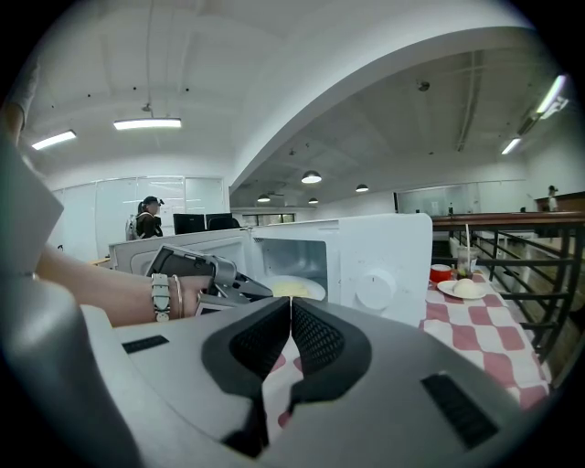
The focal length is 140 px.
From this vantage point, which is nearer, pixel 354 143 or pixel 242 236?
pixel 242 236

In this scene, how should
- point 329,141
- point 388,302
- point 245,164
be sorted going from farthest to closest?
point 329,141 → point 245,164 → point 388,302

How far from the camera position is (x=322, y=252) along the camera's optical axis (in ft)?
1.819

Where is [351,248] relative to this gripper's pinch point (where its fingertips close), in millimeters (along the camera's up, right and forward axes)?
(36, 73, 43)

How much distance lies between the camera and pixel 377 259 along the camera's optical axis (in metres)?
0.126

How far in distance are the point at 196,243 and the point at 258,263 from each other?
21.1cm

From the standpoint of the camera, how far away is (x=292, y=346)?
9.39 inches

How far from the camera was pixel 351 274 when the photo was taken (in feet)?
0.497

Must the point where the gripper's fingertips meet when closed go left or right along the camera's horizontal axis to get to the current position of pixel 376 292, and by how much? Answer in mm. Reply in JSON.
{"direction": "right", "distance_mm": 88}

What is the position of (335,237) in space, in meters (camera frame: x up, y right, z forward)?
(-0.006, 0.062, 0.201)

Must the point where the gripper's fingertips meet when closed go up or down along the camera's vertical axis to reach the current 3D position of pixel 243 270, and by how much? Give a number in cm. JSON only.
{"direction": "down", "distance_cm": 6.0}

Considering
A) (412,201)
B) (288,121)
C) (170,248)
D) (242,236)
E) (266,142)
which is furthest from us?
(412,201)

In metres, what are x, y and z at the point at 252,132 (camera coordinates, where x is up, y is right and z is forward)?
(1.785, -0.719, 2.081)

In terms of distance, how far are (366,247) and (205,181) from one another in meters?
3.696

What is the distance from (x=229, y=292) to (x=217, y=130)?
4.127 metres

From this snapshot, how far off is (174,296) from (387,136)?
4.700 meters

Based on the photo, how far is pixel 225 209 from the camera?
317.3 centimetres

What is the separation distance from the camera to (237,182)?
298.0 cm

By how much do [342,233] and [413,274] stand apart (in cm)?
8.6

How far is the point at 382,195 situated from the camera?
4.788 m

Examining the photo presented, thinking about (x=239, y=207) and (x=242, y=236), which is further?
(x=239, y=207)

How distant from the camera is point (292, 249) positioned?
55.2 centimetres

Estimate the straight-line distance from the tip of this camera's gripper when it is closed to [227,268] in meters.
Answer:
0.090

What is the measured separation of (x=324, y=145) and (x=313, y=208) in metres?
3.434

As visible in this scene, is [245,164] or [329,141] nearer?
[245,164]

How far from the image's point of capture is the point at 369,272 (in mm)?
126

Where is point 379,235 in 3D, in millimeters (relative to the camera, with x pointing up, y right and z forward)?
(-2, 85, 124)
